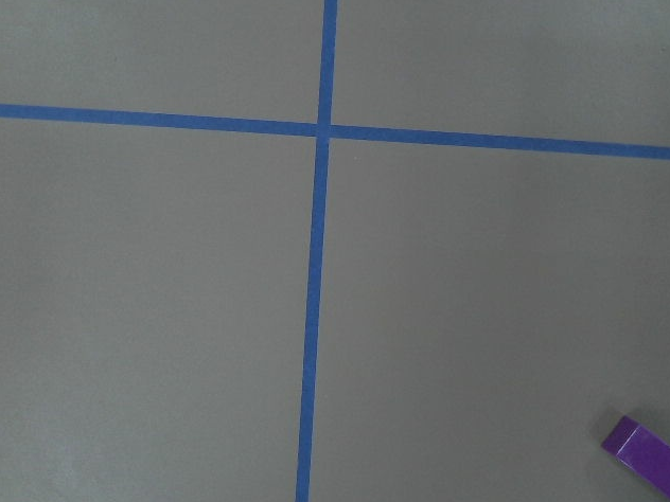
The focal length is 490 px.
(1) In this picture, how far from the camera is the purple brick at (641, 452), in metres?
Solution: 0.354 m.
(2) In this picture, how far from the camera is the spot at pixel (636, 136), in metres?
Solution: 0.374 m.
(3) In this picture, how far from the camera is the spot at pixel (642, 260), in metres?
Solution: 0.376 m.
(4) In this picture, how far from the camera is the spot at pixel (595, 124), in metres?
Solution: 0.374 m.
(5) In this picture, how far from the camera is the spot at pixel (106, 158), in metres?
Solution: 0.369 m.
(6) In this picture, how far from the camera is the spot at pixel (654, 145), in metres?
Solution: 0.375 m.
